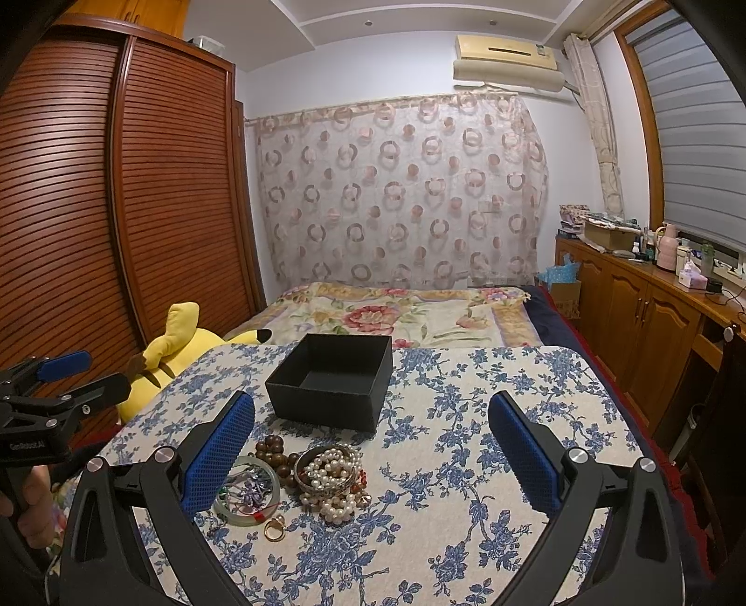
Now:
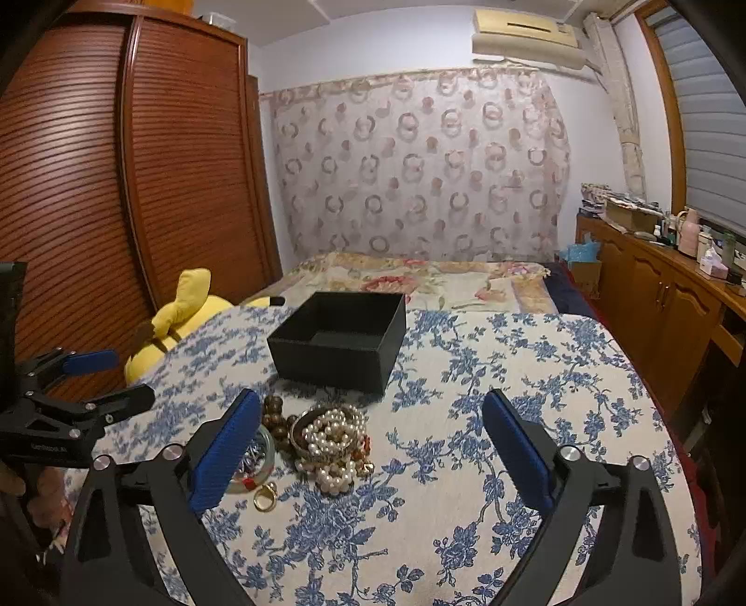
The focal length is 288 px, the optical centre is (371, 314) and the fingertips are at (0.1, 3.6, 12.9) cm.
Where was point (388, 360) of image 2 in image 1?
[378, 400]
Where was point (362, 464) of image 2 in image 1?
[360, 496]
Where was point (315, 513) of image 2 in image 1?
[322, 541]
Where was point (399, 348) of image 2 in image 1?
[387, 387]
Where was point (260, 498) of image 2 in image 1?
[270, 529]
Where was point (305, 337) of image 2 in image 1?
[299, 378]
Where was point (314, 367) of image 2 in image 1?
[309, 408]
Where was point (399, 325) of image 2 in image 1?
[387, 366]
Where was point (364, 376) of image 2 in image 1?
[356, 417]
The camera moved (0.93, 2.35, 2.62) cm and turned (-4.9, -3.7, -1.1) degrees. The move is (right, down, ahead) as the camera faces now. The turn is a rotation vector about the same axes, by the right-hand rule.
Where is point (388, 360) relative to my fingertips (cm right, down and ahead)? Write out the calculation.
Same point in image 1: (378, 400)
Lens distortion: too large to triangulate
Depth by eye: about 30.1 cm
Right of the camera = (x - centre x) * depth / focal length = (388 - 371) * 30.1 / 288 = 1.8 cm
Down from the camera = (y - centre y) * depth / focal length = (360 - 314) * 30.1 / 288 = 4.8 cm
From the fingertips = (right, down, depth) - fingertips = (1.8, 4.8, 30.1) - (0.1, 3.6, 12.9) = (1.7, 1.2, 17.2) cm
Between the fingers? no
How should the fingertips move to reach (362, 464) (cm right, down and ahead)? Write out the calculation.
Same point in image 1: (360, 496)
Lens distortion: too large to triangulate
Depth by eye: about 20.9 cm
Right of the camera: about -0.8 cm
Down from the camera: about 12.0 cm
From the fingertips = (right, down, depth) - fingertips = (-0.8, 12.0, 20.9) - (0.1, 3.6, 12.9) = (-0.9, 8.4, 8.0) cm
Between the fingers? no
